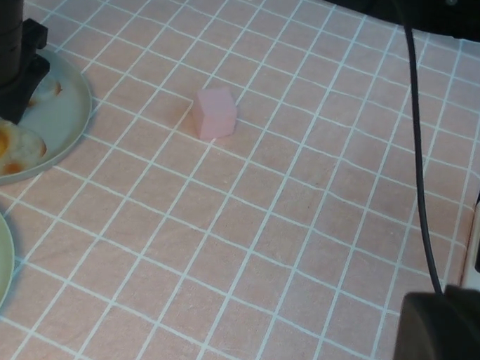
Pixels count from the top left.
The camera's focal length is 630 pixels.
Suppose the pink cube at (212, 101) and the egg at (6, 145) trade spots. Would the pink cube at (212, 101) then be the one farther left in the image?
Answer: yes
A cursor meant for the pink cube at (212, 101) was placed on the egg at (6, 145) by mistake. Which direction, as seen in this photo, corrects it: right or left?
Answer: right
